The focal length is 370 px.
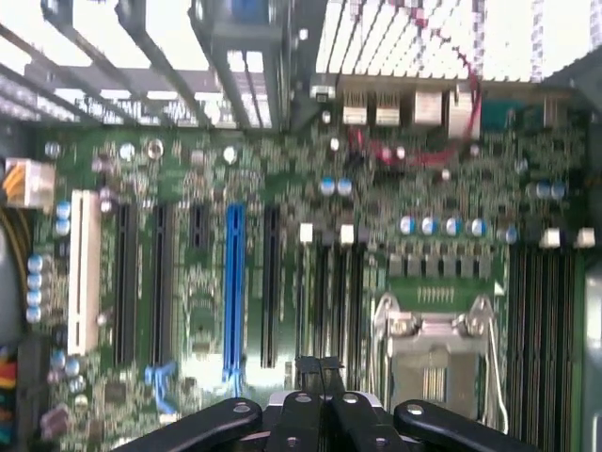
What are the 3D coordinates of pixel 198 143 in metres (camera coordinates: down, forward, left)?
(-0.050, 0.212, 0.058)

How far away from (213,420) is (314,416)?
0.080ft

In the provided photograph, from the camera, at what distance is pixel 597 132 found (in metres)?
0.216

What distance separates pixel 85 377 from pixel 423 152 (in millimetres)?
235

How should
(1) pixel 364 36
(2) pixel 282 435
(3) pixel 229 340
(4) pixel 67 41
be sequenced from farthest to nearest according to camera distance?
(3) pixel 229 340 > (1) pixel 364 36 > (4) pixel 67 41 > (2) pixel 282 435

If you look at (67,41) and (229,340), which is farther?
(229,340)

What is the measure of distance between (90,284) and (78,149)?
7.8cm

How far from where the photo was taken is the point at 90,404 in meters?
0.209

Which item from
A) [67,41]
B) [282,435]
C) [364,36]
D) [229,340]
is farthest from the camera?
[229,340]

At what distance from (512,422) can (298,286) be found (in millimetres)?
149

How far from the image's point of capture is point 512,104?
0.205 metres

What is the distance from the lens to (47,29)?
0.360ft

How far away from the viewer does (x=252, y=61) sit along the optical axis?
4.82 inches

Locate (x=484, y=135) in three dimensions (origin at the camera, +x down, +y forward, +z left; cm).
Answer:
(-5.7, 21.9, -11.0)

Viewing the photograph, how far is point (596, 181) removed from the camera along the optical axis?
212mm

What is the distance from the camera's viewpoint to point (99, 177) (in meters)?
0.209

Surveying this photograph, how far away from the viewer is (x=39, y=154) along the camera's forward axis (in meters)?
0.209

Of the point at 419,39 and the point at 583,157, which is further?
the point at 583,157

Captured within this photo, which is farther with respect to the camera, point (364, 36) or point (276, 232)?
point (276, 232)

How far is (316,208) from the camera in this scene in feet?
0.700

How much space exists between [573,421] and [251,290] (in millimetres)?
206

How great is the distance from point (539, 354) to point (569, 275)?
0.164 feet

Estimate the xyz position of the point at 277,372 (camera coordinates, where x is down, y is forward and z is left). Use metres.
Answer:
(0.082, 0.212, 0.013)
